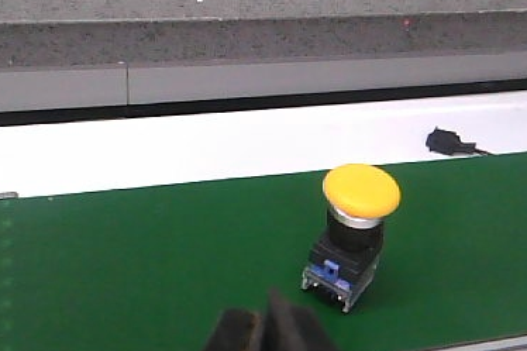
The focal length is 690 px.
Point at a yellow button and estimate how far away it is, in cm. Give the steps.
Location: (364, 191)
Opposite edges: (324, 191), (399, 191)
Apparent span = 399 - 324 = 75 px
Actual span ≈ 3.6 cm
Distance from the camera = focal length · actual span / apparent span = 690 · 3.6 / 75 = 33.1 cm
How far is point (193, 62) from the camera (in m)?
0.58
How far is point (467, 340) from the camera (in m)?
0.37
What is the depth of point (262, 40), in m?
0.58
